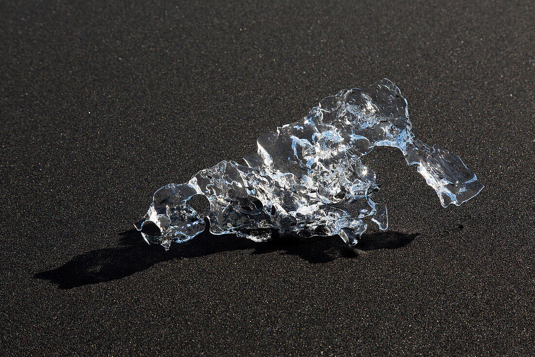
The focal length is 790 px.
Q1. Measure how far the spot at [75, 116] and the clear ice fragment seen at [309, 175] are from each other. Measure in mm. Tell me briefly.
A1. I'd say 255mm.

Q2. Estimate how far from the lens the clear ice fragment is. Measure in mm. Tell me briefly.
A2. Its depth is about 576mm.

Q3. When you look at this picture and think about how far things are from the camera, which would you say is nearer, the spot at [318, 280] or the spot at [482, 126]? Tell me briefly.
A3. The spot at [318, 280] is closest.

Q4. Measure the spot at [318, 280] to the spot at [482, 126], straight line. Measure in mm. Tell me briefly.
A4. Just about 229mm.

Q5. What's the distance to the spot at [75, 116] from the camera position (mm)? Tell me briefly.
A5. Depth: 717mm.

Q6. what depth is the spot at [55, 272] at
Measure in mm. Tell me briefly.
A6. About 582mm from the camera.

